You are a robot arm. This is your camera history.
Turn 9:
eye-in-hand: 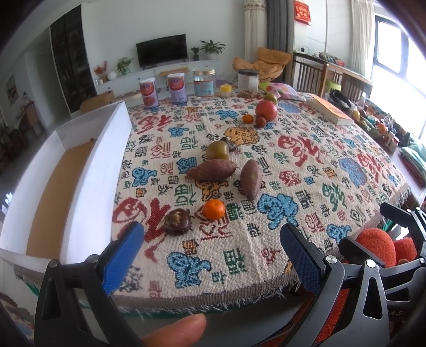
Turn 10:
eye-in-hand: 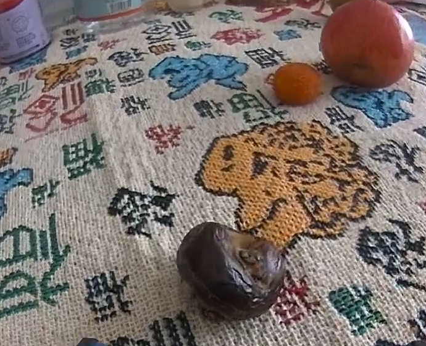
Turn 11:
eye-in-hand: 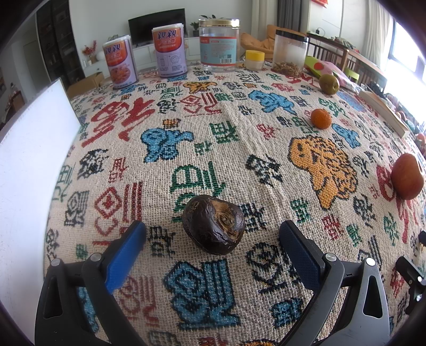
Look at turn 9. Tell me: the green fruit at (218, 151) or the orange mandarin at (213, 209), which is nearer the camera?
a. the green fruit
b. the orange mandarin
b

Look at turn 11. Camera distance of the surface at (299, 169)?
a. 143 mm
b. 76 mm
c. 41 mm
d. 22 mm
a

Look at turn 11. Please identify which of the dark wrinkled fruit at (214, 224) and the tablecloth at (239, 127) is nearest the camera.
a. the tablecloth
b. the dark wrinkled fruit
b

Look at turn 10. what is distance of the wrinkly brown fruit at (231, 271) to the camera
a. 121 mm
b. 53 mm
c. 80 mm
a

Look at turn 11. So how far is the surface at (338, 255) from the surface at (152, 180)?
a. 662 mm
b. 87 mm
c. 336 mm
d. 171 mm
d

